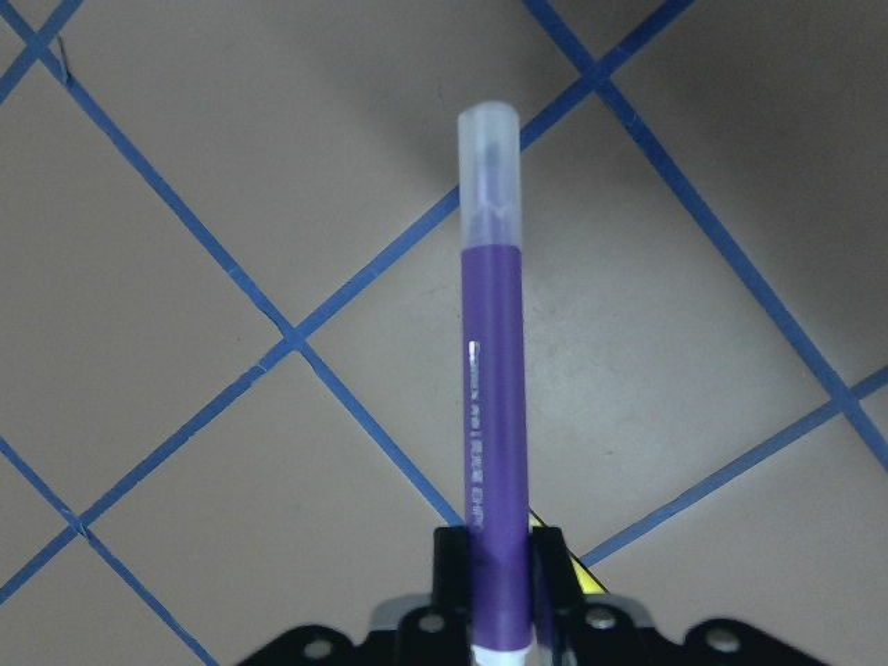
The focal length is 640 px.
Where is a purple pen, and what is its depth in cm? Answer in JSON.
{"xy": [494, 426], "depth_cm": 14.9}
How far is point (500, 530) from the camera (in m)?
0.146
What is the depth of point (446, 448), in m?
0.424
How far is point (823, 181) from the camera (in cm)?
35.0
